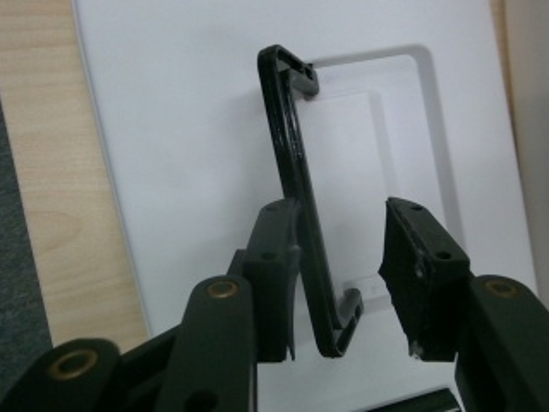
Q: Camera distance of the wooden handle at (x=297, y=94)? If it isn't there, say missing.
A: missing
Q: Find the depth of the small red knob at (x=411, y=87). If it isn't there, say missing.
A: missing
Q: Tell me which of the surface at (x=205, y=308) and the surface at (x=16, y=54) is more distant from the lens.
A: The surface at (x=16, y=54)
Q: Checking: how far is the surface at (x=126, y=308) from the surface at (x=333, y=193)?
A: 11.0 cm
